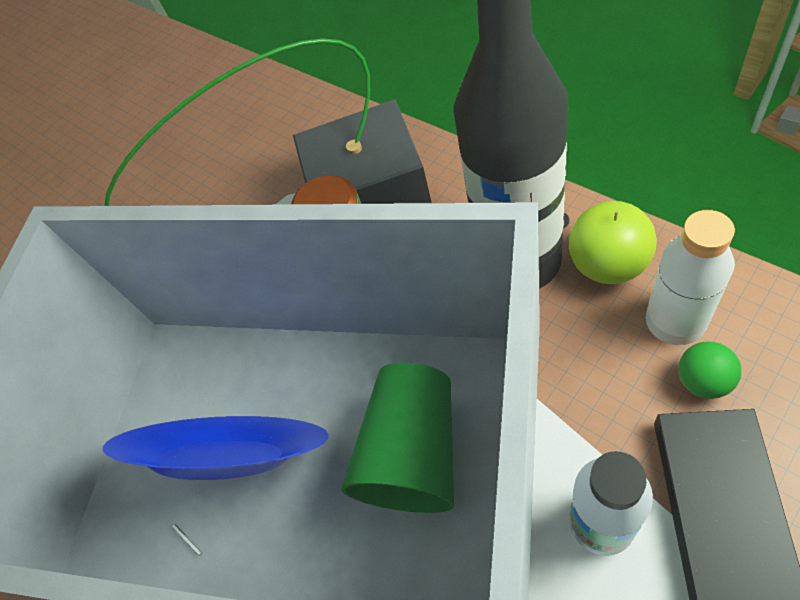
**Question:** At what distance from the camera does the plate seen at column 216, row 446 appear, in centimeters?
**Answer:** 49.8 cm

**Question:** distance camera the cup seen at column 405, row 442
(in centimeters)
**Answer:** 43.5 cm

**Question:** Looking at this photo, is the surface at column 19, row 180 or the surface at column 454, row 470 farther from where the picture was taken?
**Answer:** the surface at column 19, row 180

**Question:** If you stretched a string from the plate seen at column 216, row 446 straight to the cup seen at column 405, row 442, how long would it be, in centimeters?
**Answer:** 16.1 cm

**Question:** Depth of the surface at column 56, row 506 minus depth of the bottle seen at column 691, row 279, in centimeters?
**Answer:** 6.7 cm

